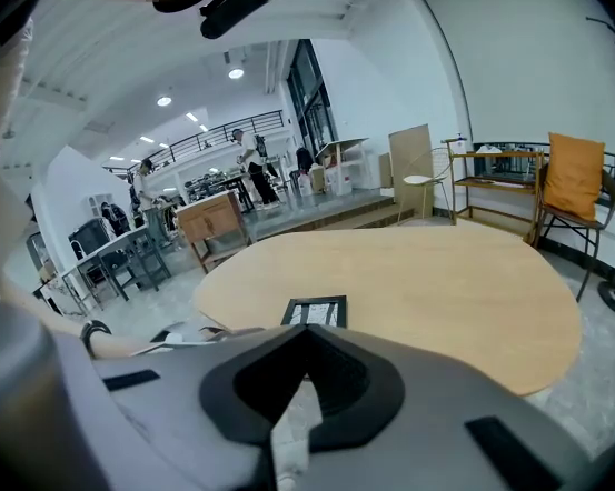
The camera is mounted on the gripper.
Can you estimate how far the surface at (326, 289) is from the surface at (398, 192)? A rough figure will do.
~2.2 m
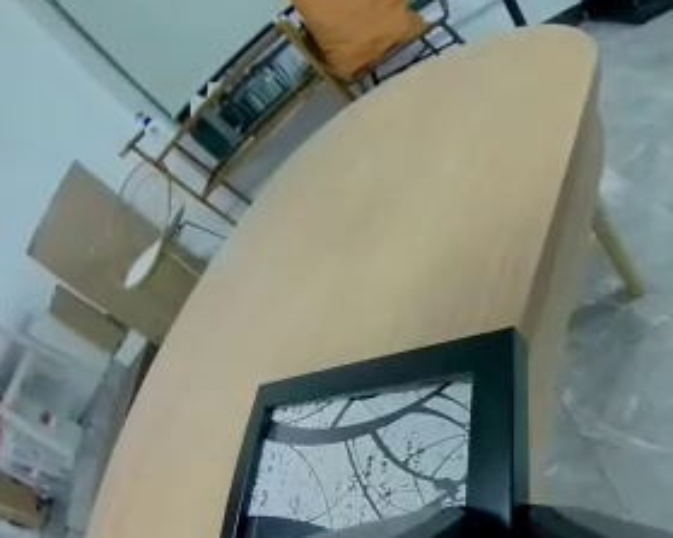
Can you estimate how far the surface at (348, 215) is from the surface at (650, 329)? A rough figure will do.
~0.5 m
